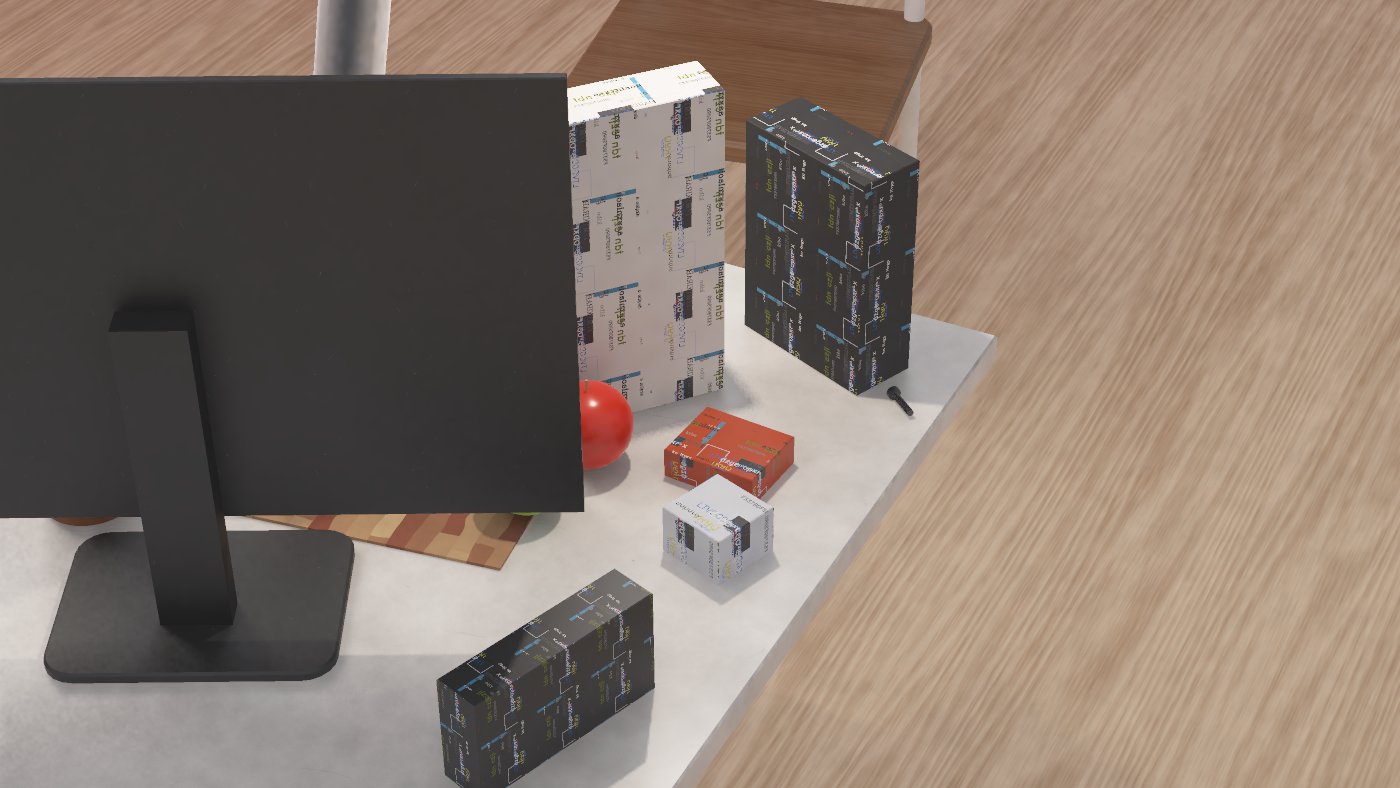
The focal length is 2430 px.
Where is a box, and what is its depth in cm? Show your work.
Pixel: (547, 683)
Edges: (443, 751), (652, 620)
Apparent size = sqrt((652 - 443)^2 + (751 - 620)^2) = 247 px
True size ≈ 17.8 cm
Distance = focal length * true size / apparent size = 2430 * 17.8 / 247 = 175.1 cm
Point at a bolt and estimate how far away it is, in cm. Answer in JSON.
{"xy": [896, 396], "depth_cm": 208.2}
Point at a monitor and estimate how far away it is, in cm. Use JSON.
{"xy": [275, 342], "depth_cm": 172.4}
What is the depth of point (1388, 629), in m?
3.005
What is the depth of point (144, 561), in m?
1.904
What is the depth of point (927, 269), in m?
3.672
